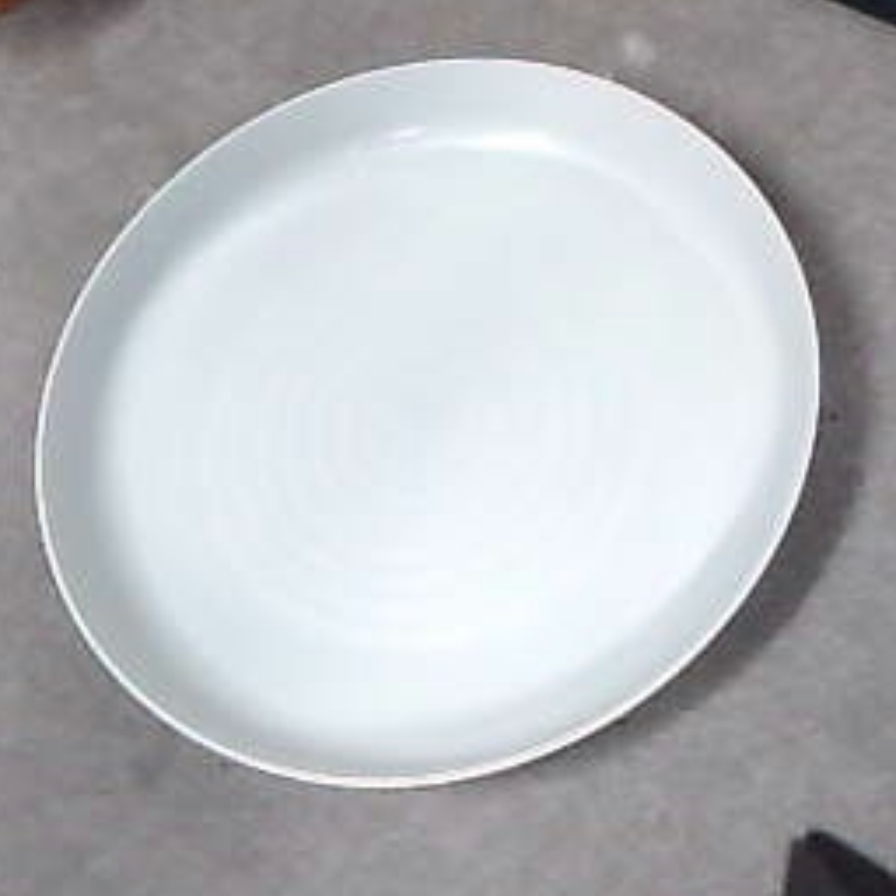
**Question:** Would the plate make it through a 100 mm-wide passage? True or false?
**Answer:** false

